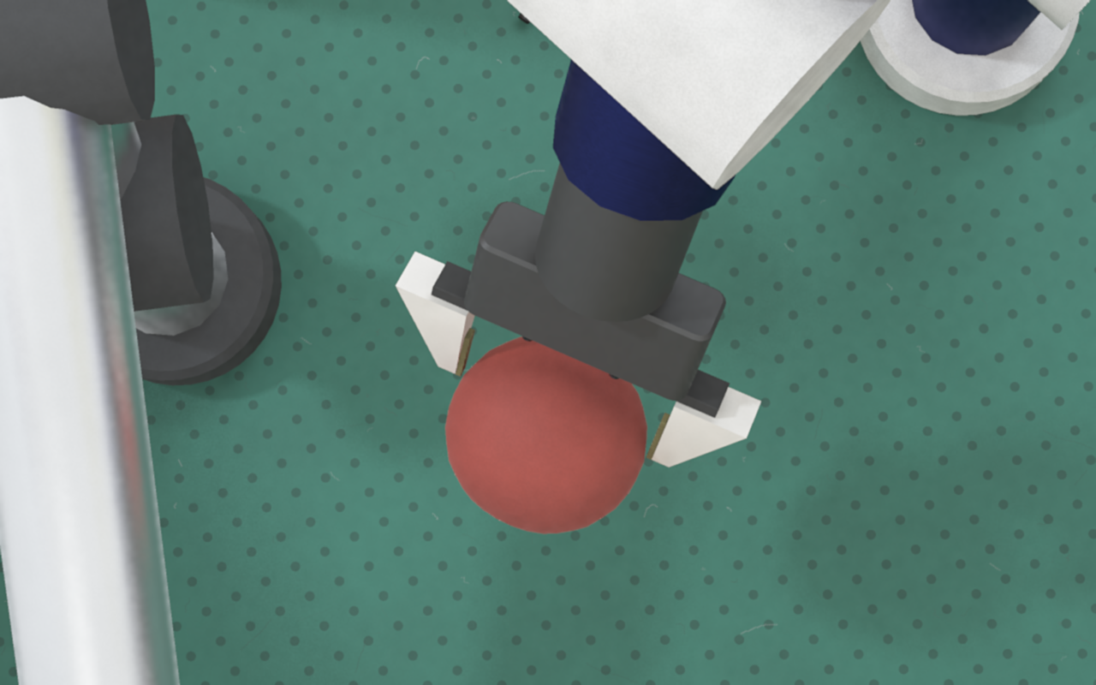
Please tell me whether the spot at column 938, row 23 or the spot at column 720, row 391 is farther from the camera.
The spot at column 938, row 23
Please tell me whether the spot at column 137, row 320 or the spot at column 700, row 294 is farther from the camera.
The spot at column 137, row 320
Please tell me whether the spot at column 692, row 38 or the spot at column 973, row 81 is farther from the camera.
The spot at column 973, row 81
